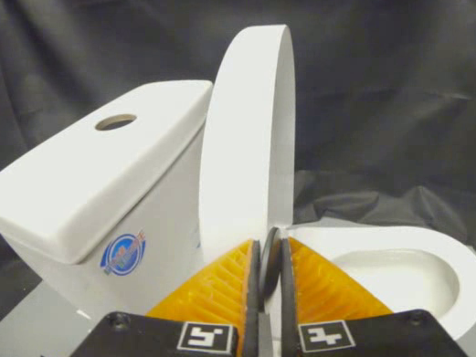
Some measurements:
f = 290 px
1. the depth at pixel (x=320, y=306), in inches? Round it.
~4 inches
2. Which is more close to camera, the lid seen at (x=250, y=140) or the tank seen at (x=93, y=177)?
the lid
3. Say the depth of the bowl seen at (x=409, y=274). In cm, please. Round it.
~47 centimetres
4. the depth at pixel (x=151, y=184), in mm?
~257 millimetres
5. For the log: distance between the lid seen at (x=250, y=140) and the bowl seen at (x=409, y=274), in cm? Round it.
~52 centimetres
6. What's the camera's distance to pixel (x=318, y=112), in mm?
~936 millimetres
